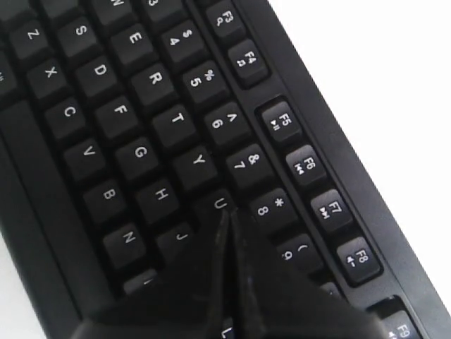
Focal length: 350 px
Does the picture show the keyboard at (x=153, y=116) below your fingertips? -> no
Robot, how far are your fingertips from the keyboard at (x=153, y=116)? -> 6.2 centimetres
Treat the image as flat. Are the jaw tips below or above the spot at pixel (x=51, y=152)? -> below
